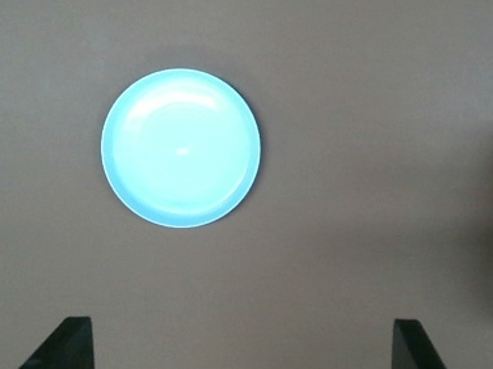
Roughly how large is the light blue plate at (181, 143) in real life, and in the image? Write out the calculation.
Physical size ~ 18.6 cm
Opposite edges: (101, 148), (260, 148)
Size in the image = 260 - 101 = 159 px
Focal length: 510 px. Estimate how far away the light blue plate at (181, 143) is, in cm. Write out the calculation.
Distance from the camera = focal length * physical size / size in the image = 510 * 18.6 / 159 = 59.7 cm
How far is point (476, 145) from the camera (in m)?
0.61
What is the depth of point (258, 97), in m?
0.60
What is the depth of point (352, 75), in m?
0.60
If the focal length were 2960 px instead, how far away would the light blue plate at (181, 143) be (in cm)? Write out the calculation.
Distance from the camera = focal length * physical size / size in the image = 2960 * 18.6 / 159 = 346.3 cm
